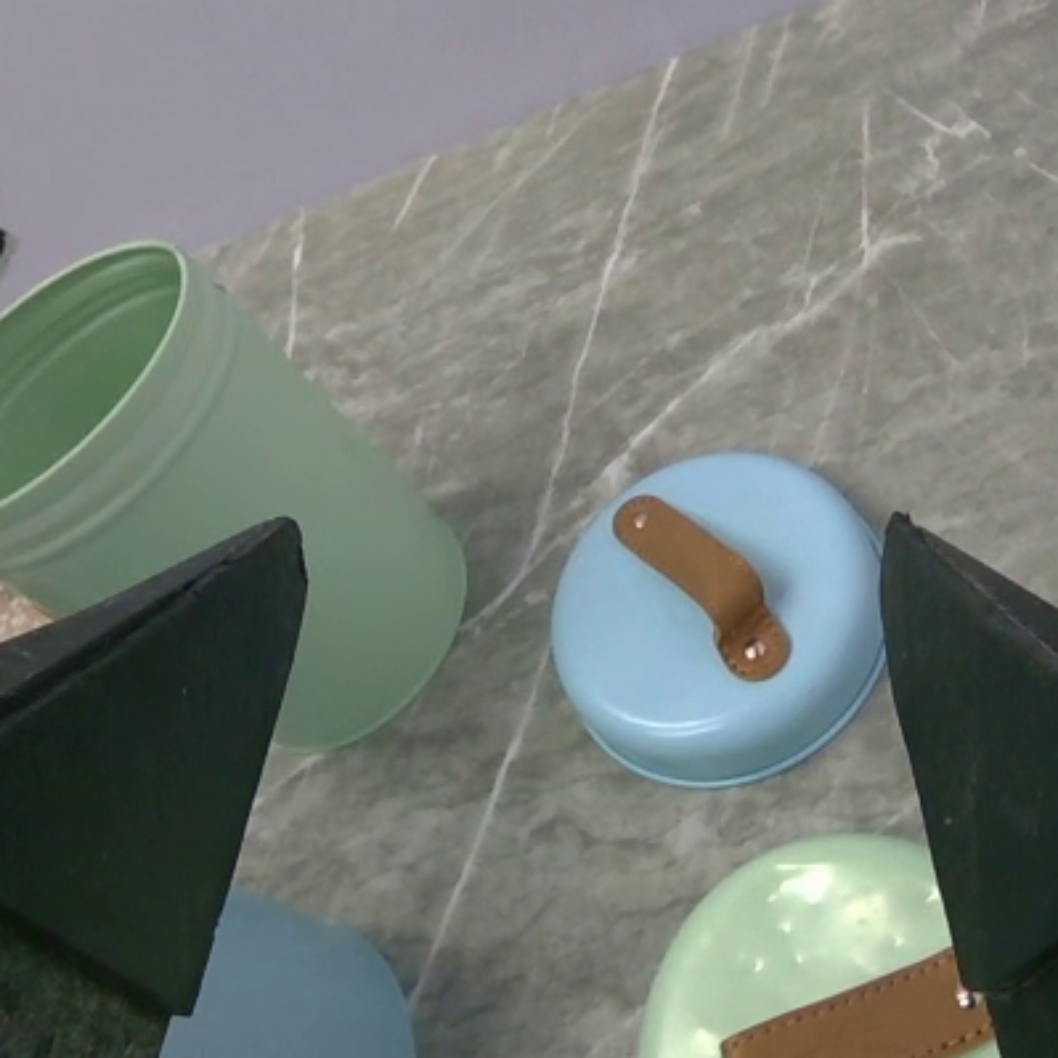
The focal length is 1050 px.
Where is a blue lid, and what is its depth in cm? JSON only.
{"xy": [645, 677], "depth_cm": 31.0}
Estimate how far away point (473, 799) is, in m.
0.336
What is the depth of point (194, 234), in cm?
64.9
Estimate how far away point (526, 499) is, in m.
0.407
